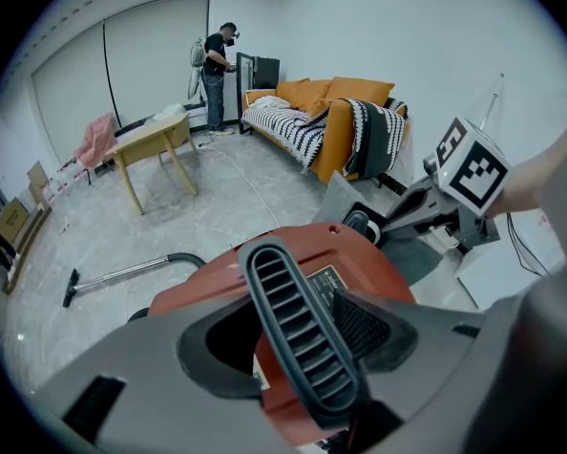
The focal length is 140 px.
depth of the black ribbed handle:
3.2 inches
